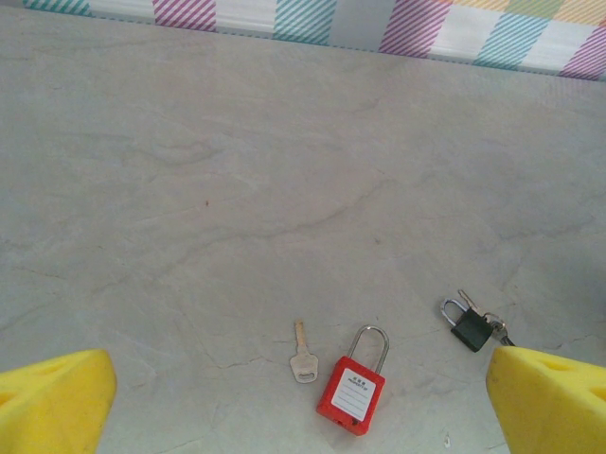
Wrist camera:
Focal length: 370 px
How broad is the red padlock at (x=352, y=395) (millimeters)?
Close to 41 millimetres.

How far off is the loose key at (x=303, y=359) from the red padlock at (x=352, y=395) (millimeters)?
About 50 millimetres apart.

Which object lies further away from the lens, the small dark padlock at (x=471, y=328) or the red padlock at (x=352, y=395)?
The small dark padlock is the more distant one.

